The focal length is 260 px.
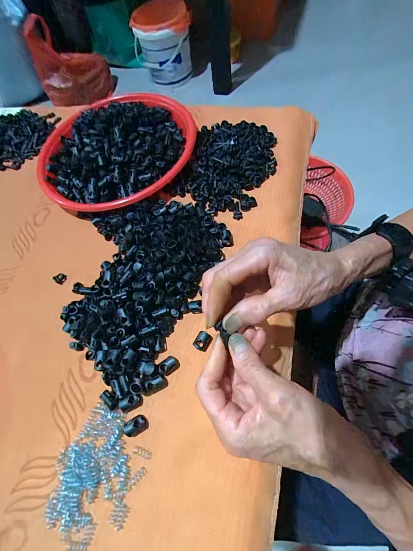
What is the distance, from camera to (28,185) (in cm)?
43.5

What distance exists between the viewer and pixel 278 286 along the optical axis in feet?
0.69

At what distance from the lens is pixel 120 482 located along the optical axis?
0.24 meters

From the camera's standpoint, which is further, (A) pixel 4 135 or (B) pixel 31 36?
(B) pixel 31 36

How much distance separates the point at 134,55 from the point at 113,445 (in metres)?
1.66

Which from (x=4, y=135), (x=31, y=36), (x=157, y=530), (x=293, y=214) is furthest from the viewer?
(x=31, y=36)

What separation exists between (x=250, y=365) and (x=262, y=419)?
37mm

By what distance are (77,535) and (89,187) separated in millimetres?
390

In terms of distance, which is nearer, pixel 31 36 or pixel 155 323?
pixel 155 323

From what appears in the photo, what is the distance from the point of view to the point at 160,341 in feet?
0.93

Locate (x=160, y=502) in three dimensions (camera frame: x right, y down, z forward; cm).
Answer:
(-4.1, 20.2, 23.0)

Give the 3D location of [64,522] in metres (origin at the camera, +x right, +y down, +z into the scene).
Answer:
(-0.127, 0.220, 0.230)

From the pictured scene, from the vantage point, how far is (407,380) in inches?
10.13

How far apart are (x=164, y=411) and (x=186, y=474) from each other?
0.06 meters

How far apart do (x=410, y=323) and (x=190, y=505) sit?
27.8cm

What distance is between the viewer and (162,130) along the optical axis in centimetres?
41.9

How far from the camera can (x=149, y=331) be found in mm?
280

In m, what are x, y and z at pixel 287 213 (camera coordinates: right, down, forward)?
(0.111, -0.085, 0.354)

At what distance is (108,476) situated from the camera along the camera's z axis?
0.24 meters

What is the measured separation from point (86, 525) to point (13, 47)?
5.889ft

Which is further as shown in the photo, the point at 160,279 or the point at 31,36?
the point at 31,36

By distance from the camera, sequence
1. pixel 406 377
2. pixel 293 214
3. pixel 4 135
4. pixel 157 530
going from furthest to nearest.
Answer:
pixel 4 135 > pixel 293 214 > pixel 406 377 > pixel 157 530

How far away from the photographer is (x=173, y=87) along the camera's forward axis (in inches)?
55.24
